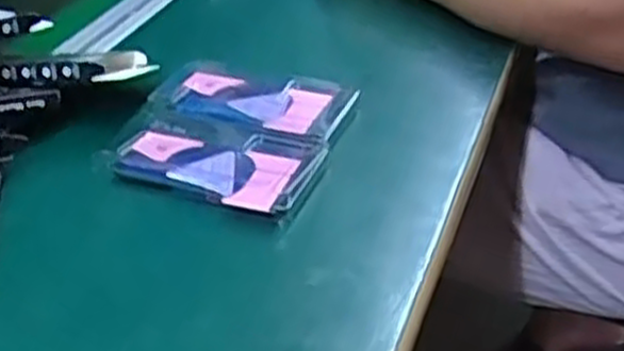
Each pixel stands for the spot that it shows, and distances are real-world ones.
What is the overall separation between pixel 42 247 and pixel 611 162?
0.462m

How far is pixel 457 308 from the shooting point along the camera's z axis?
3.602 feet

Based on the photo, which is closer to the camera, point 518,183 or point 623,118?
point 623,118

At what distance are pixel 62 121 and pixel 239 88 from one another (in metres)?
0.123

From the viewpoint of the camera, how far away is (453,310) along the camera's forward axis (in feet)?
3.604

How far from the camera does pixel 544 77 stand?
77.7 centimetres

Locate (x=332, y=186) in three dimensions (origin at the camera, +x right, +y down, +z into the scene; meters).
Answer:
(0.012, 0.007, 0.505)

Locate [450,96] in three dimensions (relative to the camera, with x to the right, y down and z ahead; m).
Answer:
(0.095, -0.054, 0.597)

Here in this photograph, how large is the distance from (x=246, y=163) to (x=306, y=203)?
4.6 cm

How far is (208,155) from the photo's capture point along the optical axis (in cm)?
51.0

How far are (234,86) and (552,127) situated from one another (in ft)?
1.002

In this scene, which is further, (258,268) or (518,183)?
(518,183)

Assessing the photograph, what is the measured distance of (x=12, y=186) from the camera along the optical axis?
0.498 meters

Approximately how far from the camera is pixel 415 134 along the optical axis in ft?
1.817

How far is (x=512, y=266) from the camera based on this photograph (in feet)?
2.652

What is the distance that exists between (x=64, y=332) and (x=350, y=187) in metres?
0.189

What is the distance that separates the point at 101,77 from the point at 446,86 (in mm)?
236

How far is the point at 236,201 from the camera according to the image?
0.477m

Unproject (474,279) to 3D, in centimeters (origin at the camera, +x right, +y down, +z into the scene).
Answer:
(15.8, 10.2, 84.4)

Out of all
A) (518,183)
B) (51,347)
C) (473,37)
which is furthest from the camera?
(518,183)

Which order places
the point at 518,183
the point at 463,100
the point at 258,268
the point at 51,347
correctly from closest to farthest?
the point at 51,347 < the point at 258,268 < the point at 463,100 < the point at 518,183

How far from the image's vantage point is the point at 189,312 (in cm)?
41.5

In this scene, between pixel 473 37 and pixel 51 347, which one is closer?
pixel 51 347
